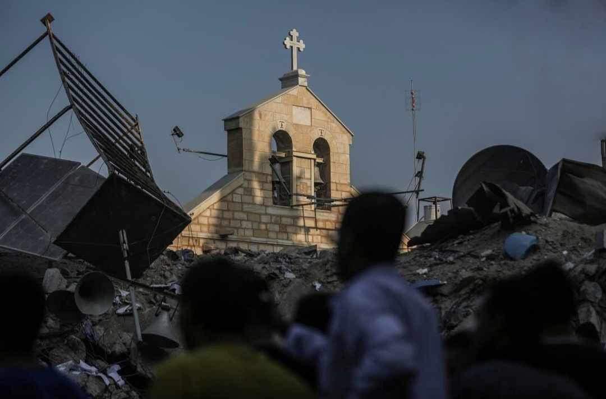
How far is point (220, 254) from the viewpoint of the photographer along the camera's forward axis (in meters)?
22.5

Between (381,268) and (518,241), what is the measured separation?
1229 cm

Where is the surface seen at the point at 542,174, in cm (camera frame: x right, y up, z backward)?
(425, 44, -1939)

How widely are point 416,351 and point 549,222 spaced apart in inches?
525

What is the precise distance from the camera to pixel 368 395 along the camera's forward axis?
279 cm

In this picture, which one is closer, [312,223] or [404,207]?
[404,207]

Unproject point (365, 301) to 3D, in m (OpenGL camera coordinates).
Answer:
(0.16, -0.27, -2.85)

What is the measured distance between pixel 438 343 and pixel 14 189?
45.6 feet

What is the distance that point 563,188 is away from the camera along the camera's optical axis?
17.5 m

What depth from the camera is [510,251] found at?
49.0ft

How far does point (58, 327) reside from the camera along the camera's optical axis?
14.4 meters

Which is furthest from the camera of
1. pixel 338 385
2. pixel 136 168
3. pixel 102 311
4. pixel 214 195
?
pixel 214 195

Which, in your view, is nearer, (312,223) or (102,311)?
(102,311)

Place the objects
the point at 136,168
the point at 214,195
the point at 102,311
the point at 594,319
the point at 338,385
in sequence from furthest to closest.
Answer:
the point at 214,195
the point at 136,168
the point at 102,311
the point at 594,319
the point at 338,385

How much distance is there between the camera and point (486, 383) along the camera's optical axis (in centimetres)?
309

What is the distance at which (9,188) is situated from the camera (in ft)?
52.6

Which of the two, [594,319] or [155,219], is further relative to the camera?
[155,219]

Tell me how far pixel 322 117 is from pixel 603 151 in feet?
24.9

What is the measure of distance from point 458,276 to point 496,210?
7.04ft

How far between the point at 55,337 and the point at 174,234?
303cm

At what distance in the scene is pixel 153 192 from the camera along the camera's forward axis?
15.9m

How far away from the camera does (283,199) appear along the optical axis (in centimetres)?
2789

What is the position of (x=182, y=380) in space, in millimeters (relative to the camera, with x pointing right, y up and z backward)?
(-308, -464, -2795)
